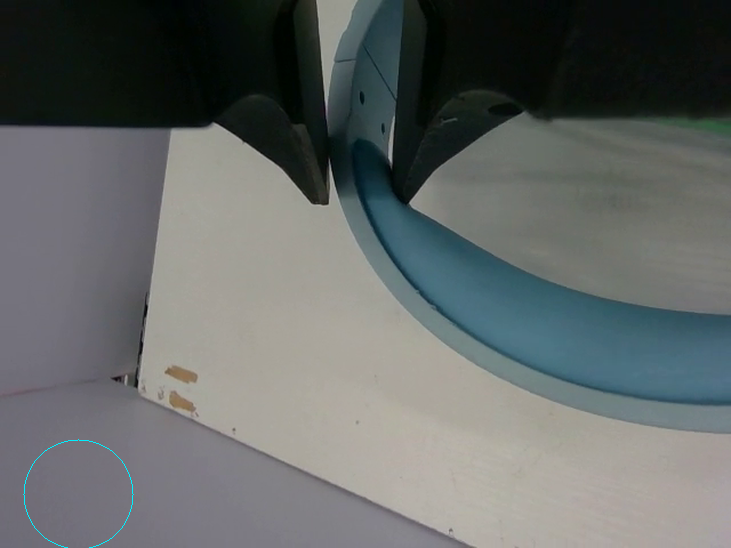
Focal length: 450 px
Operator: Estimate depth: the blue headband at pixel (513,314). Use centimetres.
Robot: Roughly 11.5 centimetres from the viewpoint.
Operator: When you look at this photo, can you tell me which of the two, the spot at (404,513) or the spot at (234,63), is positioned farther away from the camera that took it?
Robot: I'd go with the spot at (404,513).
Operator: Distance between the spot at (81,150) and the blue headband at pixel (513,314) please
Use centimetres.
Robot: Approximately 32.1 centimetres.
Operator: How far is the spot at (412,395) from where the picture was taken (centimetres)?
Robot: Approximately 21.3 centimetres.
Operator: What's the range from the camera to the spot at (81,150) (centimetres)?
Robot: Roughly 31.2 centimetres from the viewpoint.
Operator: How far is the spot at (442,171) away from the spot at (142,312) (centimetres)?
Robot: Straight line: 26.6 centimetres.
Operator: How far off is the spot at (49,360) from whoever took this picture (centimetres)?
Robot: 31.7 centimetres from the camera.
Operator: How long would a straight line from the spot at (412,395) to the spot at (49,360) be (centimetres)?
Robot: My estimate is 26.7 centimetres.
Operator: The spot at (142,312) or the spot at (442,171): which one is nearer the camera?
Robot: The spot at (442,171) is nearer the lens.
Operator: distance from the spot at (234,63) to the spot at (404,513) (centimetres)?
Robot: Around 21.7 centimetres.
